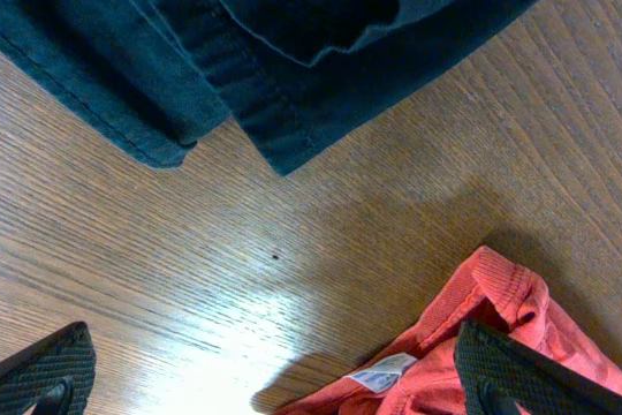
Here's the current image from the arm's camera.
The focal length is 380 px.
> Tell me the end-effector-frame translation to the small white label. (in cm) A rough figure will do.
right by 6 cm, then down by 10 cm, then forward by 7 cm
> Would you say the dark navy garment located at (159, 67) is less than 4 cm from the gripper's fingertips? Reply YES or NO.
NO
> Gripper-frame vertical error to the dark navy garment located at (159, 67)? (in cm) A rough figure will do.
up by 6 cm
